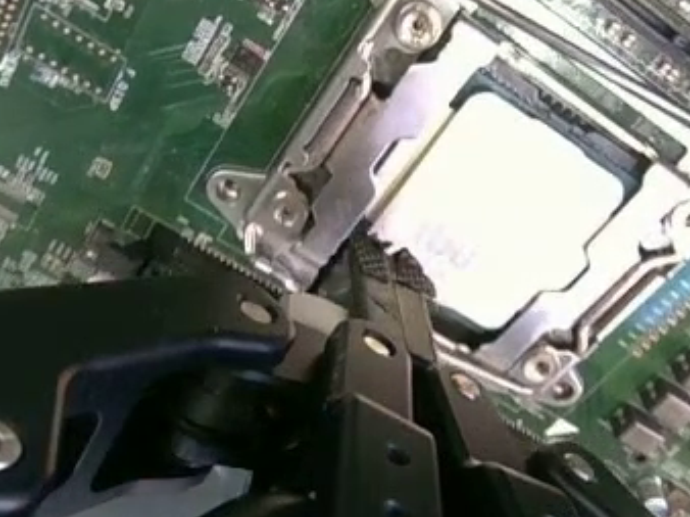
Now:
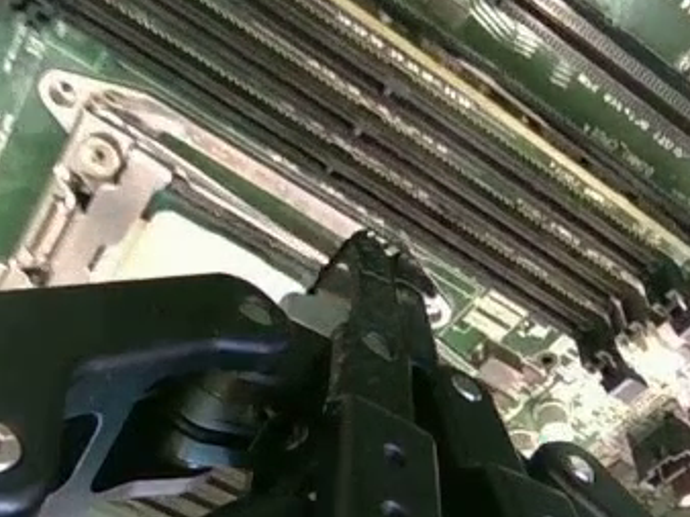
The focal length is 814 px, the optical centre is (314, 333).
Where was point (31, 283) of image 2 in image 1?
[299, 191]
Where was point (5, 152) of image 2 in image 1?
[289, 32]
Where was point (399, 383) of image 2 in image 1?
on the gripper
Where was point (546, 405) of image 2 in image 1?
out of view
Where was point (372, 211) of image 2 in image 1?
out of view
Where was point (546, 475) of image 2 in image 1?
on the gripper
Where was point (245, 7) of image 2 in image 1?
out of view
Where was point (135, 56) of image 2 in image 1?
out of view
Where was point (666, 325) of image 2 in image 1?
out of view
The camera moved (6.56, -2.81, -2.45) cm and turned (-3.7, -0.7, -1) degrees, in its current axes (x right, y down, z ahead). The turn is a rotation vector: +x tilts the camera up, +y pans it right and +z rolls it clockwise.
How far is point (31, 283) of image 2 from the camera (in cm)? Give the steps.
Match in image 1: (299, 191)
Lens distortion: small
With the camera's turn undone = (299, 191) rotated by (3.7, 0.7, 1) degrees = (312, 136)
Shift in x = 312 - 31 = 281 px
Pixels from centre = 312 - 314 = -2 px
Depth = (focal length × move right - pixels from centre × move ahead) / shift = (814 × 6.56 - (-2) × (-2.45)) / 281 = (5339.84 - 4.9) / 281 = 5334.94 / 281 = 19.0 cm
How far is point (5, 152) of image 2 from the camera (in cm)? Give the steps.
Match in image 1: (289, 32)
Lens distortion: small
With the camera's turn undone = (289, 32) rotated by (3.7, 0.7, 1) degrees = (304, -30)
Shift in x = 304 - 5 = 299 px
Pixels from centre = 304 - 314 = -10 px
Depth = (focal length × move right - pixels from centre × move ahead) / shift = (814 × 6.56 - (-10) × (-2.45)) / 299 = (5339.84 - 24.5) / 299 = 5315.34 / 299 = 17.8 cm
